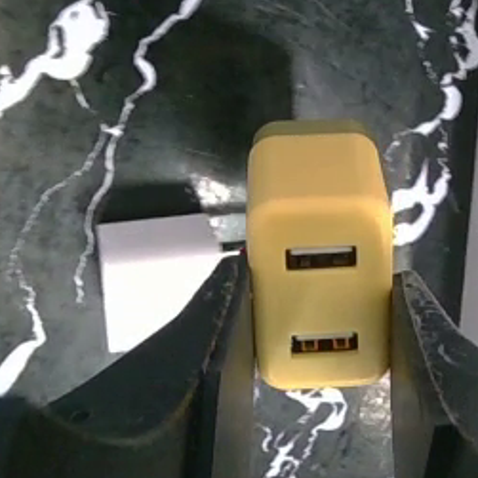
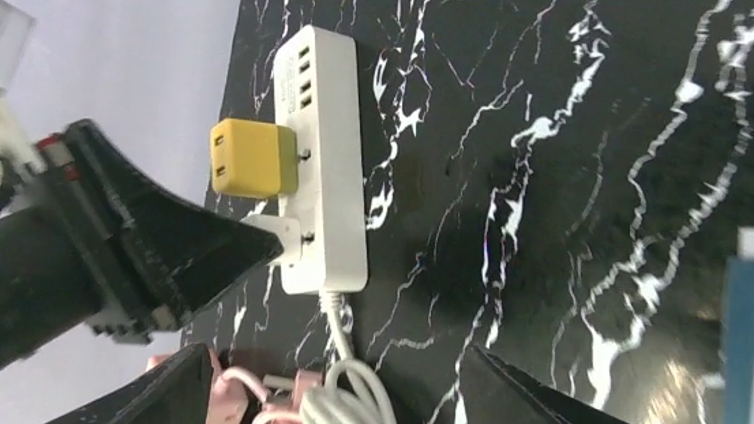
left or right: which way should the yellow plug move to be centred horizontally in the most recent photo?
right

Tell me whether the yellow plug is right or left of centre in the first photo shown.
right

